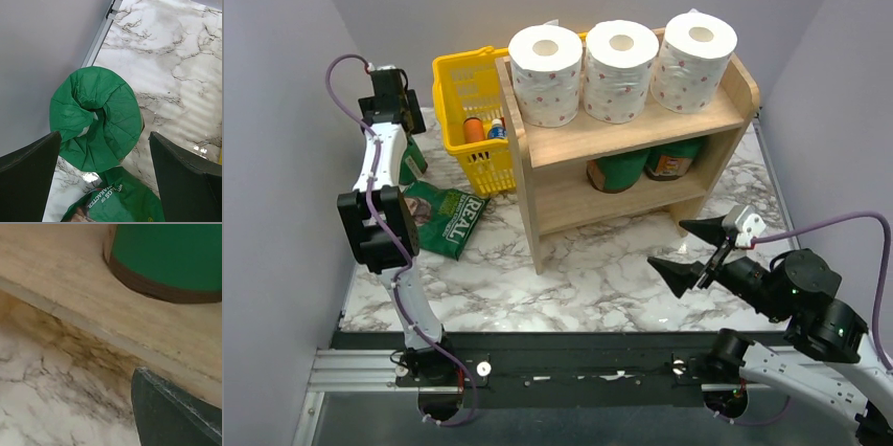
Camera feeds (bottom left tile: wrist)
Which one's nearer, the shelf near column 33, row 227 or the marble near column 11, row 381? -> The shelf
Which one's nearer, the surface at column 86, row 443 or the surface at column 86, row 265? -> The surface at column 86, row 265
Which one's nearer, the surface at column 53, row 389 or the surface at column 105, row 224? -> The surface at column 105, row 224
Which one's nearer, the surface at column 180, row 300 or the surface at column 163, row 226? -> The surface at column 163, row 226
